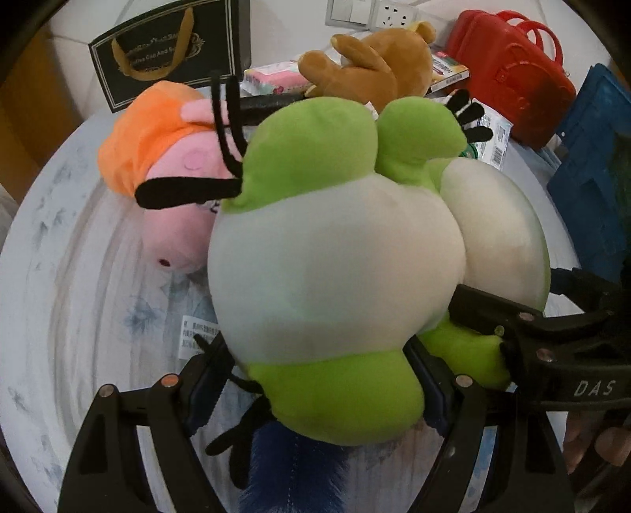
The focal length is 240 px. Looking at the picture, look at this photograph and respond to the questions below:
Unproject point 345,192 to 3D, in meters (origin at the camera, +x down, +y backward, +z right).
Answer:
(-0.024, -0.077, 0.010)

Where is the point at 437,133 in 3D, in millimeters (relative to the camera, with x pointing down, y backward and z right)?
(-52, -76, 48)

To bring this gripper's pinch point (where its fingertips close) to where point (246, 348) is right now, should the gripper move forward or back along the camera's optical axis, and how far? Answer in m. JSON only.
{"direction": "back", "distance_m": 0.046}

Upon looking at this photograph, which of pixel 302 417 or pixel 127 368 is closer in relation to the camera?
pixel 302 417

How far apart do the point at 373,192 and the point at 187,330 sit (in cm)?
13.9

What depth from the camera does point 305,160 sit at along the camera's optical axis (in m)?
0.072

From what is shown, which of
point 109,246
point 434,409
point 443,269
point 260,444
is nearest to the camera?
point 434,409

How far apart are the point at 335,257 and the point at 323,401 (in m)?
0.049

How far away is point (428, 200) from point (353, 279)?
49mm

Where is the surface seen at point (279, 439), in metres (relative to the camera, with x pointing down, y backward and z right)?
(0.100, -0.115, -0.021)

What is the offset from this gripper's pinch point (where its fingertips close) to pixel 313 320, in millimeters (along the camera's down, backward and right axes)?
(-17, 53, 0)

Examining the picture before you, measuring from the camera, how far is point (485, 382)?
0.233 feet

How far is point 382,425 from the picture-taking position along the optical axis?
68 mm

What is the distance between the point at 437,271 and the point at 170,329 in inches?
6.30

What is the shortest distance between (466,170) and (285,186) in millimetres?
101

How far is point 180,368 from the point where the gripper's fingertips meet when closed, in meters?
0.093

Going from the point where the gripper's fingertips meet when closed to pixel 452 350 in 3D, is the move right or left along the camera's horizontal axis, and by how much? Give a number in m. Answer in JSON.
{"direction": "right", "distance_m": 0.058}

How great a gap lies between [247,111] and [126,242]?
0.576ft

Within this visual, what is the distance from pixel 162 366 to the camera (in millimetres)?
129

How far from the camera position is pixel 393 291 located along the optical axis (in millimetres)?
78

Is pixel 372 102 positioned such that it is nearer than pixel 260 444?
No

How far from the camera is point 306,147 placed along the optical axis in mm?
70

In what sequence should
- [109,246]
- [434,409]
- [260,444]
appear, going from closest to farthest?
[434,409]
[260,444]
[109,246]

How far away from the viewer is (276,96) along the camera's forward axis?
0.691 ft

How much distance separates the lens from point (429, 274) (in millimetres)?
84

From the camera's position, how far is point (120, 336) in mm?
132

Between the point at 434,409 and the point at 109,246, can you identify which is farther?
the point at 109,246
